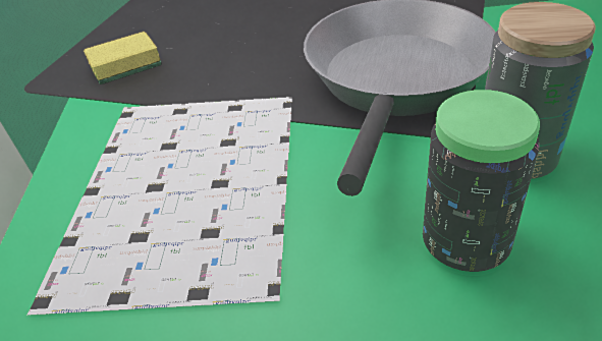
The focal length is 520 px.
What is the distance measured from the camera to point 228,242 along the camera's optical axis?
0.48 m

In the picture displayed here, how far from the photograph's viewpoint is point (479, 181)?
0.36m

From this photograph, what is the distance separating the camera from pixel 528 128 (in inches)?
13.92

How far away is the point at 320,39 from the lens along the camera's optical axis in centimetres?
69.2

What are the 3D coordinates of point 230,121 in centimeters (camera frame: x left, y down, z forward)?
(8.3, -5.8, 62.5)

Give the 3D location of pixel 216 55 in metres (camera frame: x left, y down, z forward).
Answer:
(0.118, -0.162, 0.748)

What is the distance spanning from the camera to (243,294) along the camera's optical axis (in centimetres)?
43.9

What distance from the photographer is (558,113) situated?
44.8cm

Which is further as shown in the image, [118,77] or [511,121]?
[118,77]

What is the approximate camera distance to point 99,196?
54.9cm

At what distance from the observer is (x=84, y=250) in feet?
1.63

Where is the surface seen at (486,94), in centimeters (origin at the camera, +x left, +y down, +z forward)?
(-14.1, -5.8, 38.8)

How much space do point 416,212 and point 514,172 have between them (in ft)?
0.48

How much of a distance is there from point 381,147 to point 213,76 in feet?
0.87

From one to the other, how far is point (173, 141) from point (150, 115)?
68 mm

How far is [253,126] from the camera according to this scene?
61.4 cm

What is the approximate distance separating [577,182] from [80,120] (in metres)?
0.57

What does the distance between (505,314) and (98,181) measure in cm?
42.2

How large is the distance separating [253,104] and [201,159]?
0.11 metres
